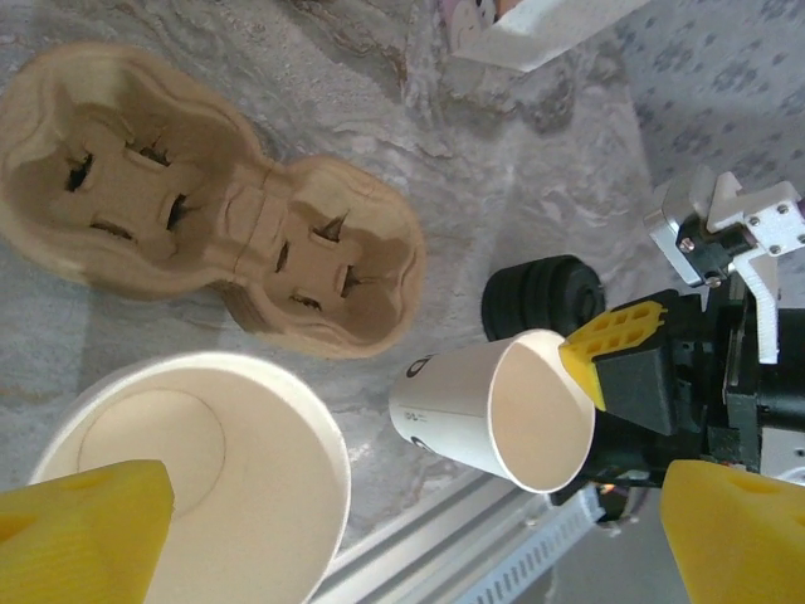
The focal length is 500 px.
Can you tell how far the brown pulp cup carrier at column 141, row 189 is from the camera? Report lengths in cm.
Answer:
25.8 cm
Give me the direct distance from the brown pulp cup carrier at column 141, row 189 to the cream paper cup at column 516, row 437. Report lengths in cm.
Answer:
25.6 cm
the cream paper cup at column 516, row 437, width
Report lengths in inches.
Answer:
3.1 in
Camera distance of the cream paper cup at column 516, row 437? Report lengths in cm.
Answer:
30.5 cm
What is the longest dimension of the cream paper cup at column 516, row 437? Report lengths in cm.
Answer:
11.7 cm
